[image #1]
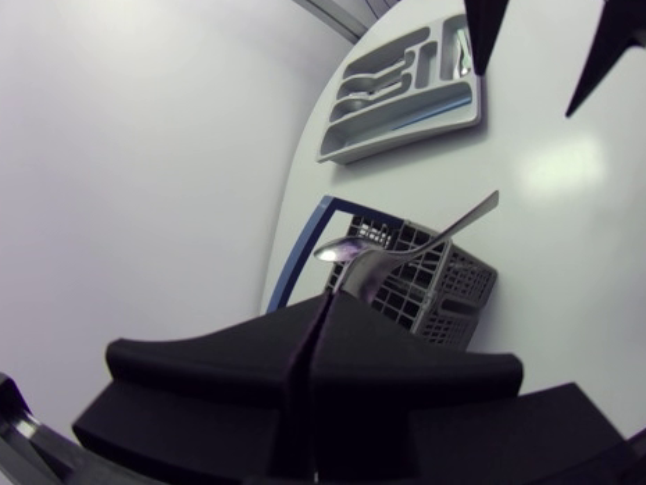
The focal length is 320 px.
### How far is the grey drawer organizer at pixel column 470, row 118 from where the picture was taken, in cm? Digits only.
37.6

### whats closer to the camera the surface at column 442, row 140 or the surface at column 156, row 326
surface at column 442, row 140

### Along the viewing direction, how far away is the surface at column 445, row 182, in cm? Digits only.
42.7

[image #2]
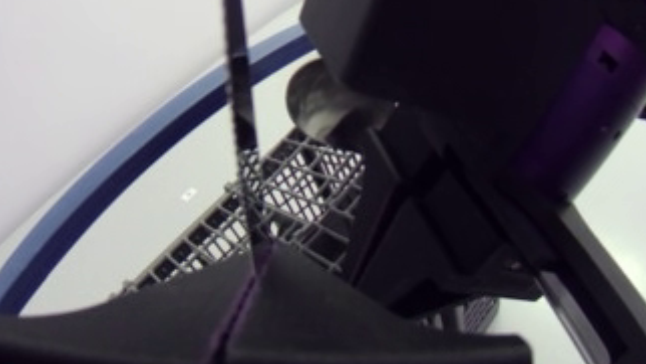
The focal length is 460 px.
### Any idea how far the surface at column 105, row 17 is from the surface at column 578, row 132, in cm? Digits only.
71.0

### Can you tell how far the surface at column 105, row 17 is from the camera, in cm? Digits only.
62.8

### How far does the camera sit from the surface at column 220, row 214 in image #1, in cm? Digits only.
76.3

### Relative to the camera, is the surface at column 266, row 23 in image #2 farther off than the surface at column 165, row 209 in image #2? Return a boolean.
True

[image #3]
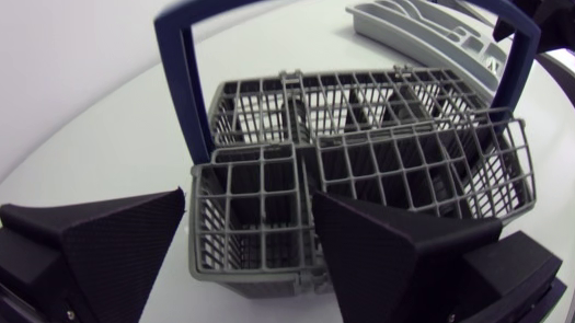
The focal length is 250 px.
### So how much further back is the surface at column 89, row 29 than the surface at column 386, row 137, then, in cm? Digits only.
16.3

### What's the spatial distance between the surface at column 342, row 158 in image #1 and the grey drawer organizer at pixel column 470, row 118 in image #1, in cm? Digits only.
29.4

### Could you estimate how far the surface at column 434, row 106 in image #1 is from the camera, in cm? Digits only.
47.5

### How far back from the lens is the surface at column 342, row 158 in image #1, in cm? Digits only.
62.0

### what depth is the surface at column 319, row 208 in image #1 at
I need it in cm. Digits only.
27.0

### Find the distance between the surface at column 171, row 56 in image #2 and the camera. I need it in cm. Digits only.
73.1

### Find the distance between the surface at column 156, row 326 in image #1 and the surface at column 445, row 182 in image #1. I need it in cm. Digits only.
65.6

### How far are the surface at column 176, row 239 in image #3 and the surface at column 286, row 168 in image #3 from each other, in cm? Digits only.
16.4

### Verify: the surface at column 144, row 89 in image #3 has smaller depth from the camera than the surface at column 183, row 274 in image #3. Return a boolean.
False

